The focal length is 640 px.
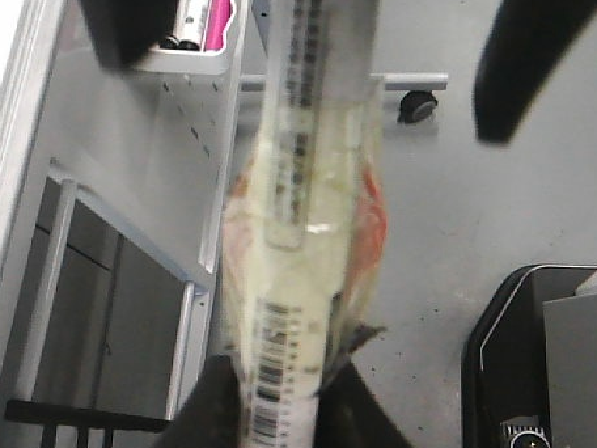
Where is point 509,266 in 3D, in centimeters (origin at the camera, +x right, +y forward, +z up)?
(34.7, 107.5, -7.0)

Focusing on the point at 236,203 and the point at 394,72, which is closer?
the point at 236,203

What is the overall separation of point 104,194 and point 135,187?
0.198 feet

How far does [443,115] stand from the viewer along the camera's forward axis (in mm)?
1190

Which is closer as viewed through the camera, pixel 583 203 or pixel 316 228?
pixel 316 228

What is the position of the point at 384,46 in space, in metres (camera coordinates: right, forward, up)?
(0.166, 1.257, 0.344)

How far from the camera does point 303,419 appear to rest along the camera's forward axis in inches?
3.94

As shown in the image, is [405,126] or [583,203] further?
[405,126]

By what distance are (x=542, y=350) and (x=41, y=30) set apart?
77.8cm

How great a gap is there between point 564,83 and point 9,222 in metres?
1.116

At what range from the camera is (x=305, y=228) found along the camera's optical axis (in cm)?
9.1

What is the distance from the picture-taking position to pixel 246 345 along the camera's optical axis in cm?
9.9

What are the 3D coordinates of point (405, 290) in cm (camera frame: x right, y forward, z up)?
(17.8, 108.2, -11.0)

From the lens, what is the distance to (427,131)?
3.877ft

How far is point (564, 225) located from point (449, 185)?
0.645 feet

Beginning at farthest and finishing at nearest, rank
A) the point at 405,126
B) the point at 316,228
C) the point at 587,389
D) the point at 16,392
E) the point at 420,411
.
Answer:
the point at 405,126
the point at 420,411
the point at 587,389
the point at 16,392
the point at 316,228

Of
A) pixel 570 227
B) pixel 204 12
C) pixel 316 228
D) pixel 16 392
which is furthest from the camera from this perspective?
pixel 570 227

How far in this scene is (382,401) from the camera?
1.006m

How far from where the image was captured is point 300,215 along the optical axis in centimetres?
9.1

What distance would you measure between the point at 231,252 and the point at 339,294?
0.018 meters

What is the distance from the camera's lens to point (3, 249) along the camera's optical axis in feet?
0.897

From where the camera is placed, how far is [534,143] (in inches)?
45.21

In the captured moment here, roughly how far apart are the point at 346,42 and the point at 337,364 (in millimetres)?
51
